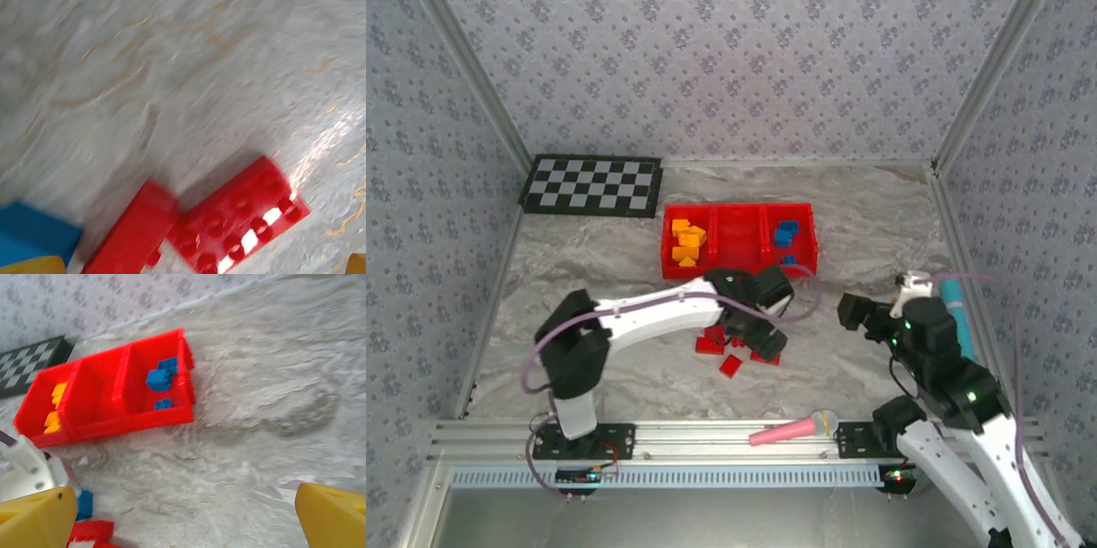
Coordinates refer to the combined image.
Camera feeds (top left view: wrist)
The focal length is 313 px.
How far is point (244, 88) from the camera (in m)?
0.15
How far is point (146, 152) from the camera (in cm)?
15.9
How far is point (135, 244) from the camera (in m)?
0.14
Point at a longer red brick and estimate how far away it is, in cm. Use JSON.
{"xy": [120, 258], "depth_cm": 13.7}
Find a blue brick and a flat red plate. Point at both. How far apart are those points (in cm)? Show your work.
Blue brick: pixel (12, 239), depth ≈ 13.5 cm
Flat red plate: pixel (239, 219), depth ≈ 14.7 cm
Offset across the image ≈ 10.1 cm
Depth offset = 14.7 - 13.5 = 1.2 cm
Distance = sqrt(offset across the image^2 + depth offset^2) = sqrt(10.1^2 + 1.2^2) = 10.2 cm
